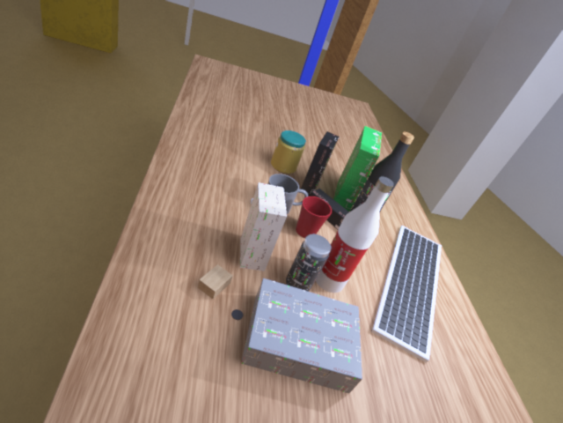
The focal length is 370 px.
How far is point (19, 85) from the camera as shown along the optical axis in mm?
2295

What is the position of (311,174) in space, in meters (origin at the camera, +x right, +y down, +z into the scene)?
(0.089, -0.108, 1.100)

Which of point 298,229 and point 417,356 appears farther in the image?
point 298,229

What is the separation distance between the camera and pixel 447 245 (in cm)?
234.7

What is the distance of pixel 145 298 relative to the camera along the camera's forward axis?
0.72m

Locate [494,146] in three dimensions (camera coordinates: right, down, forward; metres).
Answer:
(1.292, -0.392, 2.261)

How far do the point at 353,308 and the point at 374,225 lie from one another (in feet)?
0.59

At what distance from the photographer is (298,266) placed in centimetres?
79.5

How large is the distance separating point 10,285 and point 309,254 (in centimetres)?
118.4

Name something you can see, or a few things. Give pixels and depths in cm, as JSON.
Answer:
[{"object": "box", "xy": [358, 167], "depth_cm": 104.0}, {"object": "cup", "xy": [311, 220], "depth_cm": 94.0}, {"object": "jar", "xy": [308, 262], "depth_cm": 77.3}]

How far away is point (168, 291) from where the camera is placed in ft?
2.45

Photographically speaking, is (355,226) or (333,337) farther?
(355,226)

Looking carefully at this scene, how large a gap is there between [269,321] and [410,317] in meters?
0.37

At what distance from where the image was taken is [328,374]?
0.67 meters

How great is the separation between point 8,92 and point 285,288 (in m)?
2.32

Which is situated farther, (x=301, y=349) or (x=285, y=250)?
(x=285, y=250)

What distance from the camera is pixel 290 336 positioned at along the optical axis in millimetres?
682

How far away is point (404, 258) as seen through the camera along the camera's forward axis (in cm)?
102.2
